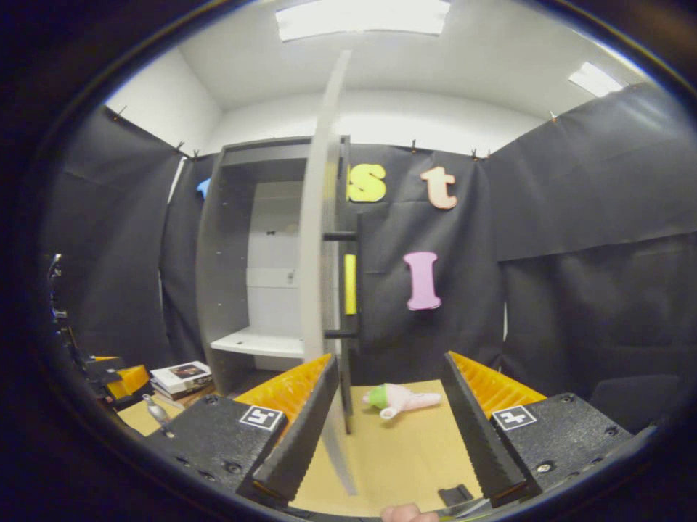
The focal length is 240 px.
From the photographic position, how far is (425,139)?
4.065 feet

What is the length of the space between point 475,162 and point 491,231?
49.2cm

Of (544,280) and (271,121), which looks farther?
(271,121)

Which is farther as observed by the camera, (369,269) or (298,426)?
(369,269)

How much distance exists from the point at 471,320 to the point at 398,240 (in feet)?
1.94

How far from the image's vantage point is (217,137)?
1419 mm

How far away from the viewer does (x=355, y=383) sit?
40.75 inches

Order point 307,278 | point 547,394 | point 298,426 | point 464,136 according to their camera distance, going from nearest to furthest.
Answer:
point 298,426 → point 307,278 → point 547,394 → point 464,136

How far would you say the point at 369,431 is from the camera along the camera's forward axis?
0.56 meters

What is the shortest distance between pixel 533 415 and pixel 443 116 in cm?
191.3

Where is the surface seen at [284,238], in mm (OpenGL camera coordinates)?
(-238, 95, -847)

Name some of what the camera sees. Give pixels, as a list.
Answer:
- black bar handle [359, 283]
- door [321, 290]

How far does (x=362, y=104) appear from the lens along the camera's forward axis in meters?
1.38

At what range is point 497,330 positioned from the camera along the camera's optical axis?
0.99 m

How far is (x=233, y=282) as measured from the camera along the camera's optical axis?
0.73m

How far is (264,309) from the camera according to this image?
0.82 metres

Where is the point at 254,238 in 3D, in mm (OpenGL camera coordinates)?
(-366, 99, -853)

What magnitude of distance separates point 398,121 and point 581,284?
1524 millimetres
